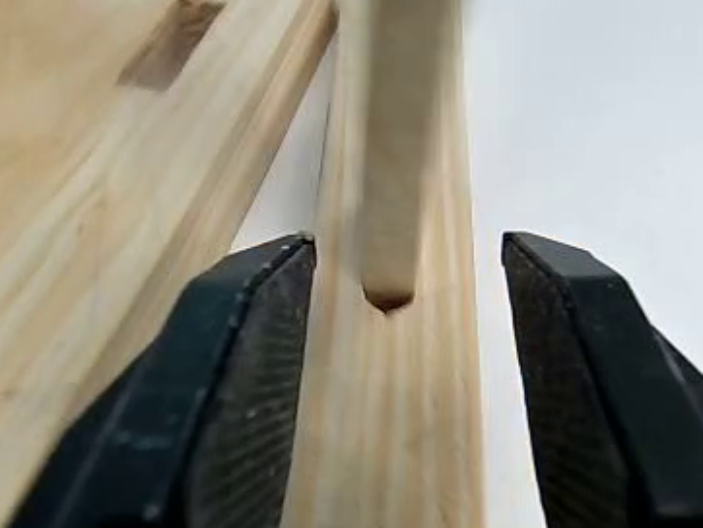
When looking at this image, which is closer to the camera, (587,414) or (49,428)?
(587,414)

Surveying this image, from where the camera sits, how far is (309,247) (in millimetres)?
92

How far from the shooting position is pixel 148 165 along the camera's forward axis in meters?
0.140

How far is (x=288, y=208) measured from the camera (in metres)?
0.164

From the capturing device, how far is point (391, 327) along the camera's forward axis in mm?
119

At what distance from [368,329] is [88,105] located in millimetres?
92

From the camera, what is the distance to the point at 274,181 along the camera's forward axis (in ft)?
0.552

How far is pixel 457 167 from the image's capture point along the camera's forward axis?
0.486ft

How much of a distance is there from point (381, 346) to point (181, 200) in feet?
0.185

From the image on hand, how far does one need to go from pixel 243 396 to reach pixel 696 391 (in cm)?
4.7

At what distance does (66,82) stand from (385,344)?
0.353 feet

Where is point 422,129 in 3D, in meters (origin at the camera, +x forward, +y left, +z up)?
(0.075, -0.009, 0.018)

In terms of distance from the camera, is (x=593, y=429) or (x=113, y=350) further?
(x=113, y=350)

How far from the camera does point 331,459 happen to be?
0.106 meters

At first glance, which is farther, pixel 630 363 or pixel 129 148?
pixel 129 148

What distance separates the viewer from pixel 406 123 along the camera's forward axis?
75mm

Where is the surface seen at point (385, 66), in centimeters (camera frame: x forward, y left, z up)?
(6.8, -0.4, 2.3)

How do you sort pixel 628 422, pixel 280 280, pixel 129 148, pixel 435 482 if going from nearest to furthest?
pixel 628 422 < pixel 280 280 < pixel 435 482 < pixel 129 148

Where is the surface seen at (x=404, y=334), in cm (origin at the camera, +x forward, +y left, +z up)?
(11.8, -1.1, -1.4)

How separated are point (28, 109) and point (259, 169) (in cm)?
5.7

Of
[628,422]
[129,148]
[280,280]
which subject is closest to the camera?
[628,422]

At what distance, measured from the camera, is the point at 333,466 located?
106mm

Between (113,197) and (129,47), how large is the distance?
52mm
